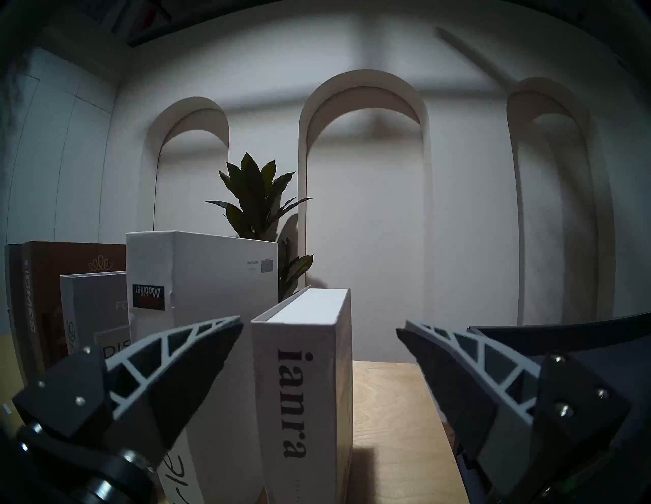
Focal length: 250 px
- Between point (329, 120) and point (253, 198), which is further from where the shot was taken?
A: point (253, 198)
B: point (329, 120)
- B
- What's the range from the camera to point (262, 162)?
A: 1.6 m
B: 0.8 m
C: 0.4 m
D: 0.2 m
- A
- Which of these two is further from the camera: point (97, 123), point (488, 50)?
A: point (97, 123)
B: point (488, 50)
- A
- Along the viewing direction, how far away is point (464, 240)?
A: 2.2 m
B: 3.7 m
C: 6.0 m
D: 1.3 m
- D
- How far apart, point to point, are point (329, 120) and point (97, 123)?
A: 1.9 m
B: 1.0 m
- A
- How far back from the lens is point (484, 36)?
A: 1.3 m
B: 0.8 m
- A
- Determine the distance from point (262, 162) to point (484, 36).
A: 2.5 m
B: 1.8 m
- B
